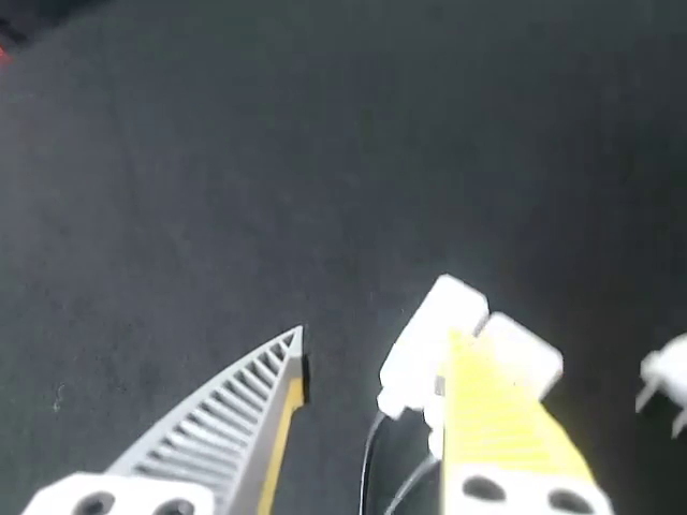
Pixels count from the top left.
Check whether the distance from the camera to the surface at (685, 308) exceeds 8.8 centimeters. yes
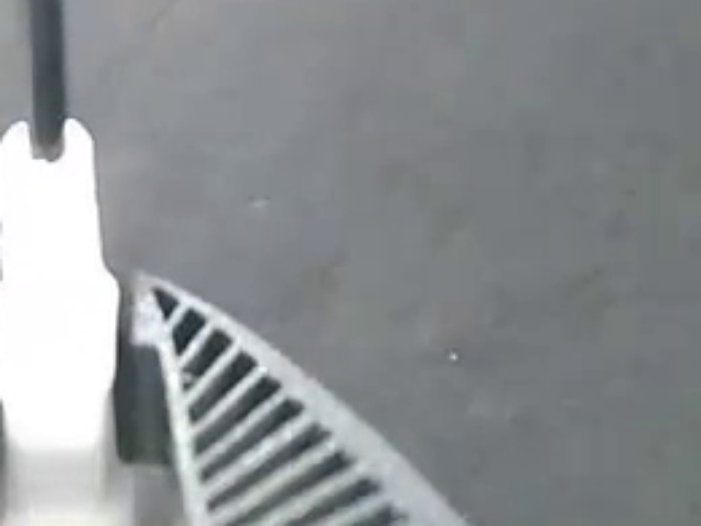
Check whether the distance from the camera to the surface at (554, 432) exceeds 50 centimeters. no
